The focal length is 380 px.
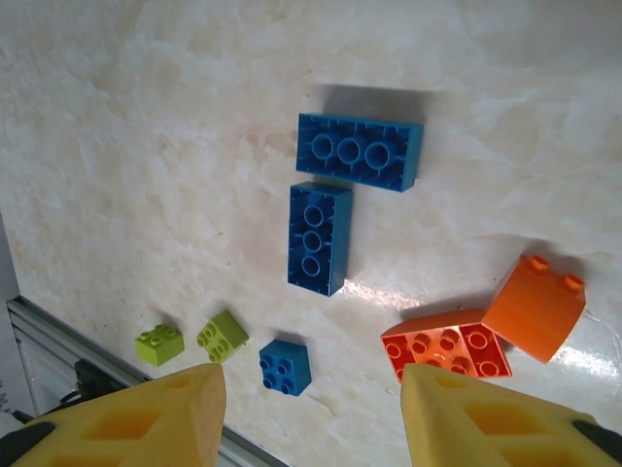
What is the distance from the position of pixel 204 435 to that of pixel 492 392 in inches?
2.29

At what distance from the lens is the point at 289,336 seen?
0.958ft

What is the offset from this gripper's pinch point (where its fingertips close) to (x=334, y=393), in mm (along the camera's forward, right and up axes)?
(190, 17, -80)

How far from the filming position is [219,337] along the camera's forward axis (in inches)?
12.16

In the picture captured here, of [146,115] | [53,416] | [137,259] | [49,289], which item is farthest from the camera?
[49,289]

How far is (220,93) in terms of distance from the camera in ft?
0.864

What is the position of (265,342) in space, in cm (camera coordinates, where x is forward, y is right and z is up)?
(30.9, -3.7, -8.5)

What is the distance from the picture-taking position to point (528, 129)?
0.567ft

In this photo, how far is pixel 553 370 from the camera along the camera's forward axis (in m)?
0.196

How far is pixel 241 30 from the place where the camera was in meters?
0.240

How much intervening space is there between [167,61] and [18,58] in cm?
23.5

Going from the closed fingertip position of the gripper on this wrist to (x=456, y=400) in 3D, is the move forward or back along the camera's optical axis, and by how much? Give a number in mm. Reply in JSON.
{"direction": "back", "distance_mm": 23}

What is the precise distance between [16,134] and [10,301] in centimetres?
32.8

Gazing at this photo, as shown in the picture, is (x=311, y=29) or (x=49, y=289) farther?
(x=49, y=289)

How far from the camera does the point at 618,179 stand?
160mm

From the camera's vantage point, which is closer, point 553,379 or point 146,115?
point 553,379

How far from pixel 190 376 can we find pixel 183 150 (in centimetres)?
25.0

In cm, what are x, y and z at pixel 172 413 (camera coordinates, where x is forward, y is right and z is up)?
(6.7, -2.4, -3.1)

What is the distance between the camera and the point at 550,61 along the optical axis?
0.162m

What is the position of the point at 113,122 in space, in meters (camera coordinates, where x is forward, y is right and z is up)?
(0.337, -0.176, 0.103)

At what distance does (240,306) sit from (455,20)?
9.56 inches

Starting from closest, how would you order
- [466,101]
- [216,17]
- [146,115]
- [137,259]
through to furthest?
[466,101] → [216,17] → [146,115] → [137,259]

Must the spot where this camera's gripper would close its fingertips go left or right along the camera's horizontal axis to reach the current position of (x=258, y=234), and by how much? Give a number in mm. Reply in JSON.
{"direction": "left", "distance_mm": 40}

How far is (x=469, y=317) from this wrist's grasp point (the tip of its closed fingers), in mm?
134

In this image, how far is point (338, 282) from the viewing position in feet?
0.781

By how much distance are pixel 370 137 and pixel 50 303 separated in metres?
0.534

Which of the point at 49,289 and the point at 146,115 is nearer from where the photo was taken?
the point at 146,115
